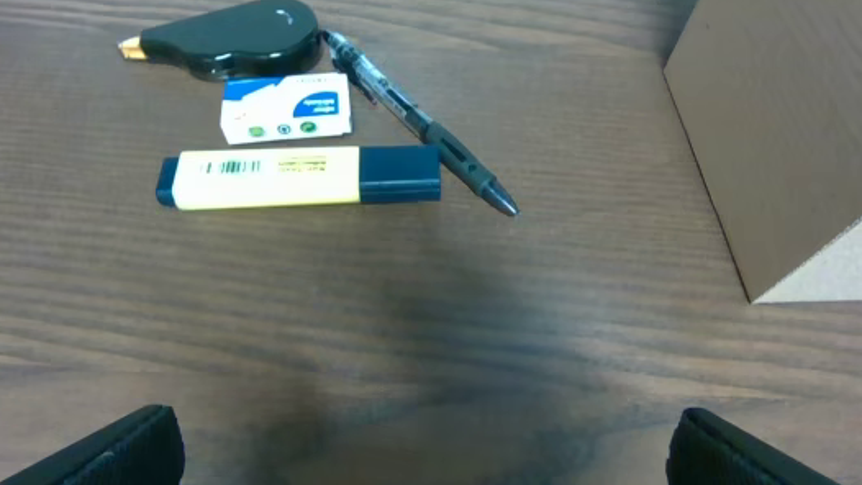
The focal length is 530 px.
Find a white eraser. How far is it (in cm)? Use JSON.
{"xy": [277, 108], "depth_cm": 23.3}
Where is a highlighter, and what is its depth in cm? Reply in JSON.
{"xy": [244, 179], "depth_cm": 21.5}
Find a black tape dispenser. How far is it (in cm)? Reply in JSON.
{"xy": [248, 40], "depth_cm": 25.3}
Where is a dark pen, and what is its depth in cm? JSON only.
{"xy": [349, 59], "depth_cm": 26.0}
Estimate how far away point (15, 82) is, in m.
0.259
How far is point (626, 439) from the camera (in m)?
0.181
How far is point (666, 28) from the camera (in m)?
0.293
